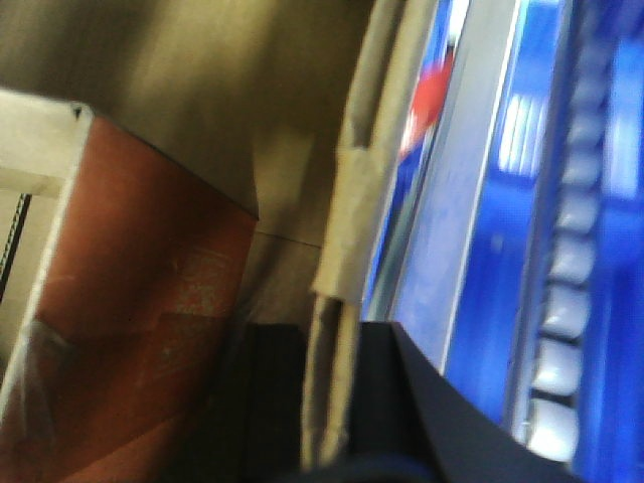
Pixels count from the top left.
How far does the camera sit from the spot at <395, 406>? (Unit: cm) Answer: 8.4
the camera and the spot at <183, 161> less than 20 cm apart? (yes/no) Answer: no
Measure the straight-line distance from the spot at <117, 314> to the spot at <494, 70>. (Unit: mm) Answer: 323
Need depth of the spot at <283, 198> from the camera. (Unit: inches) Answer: 10.5
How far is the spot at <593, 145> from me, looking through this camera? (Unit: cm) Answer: 36.4
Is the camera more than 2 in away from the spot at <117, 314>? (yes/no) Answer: yes
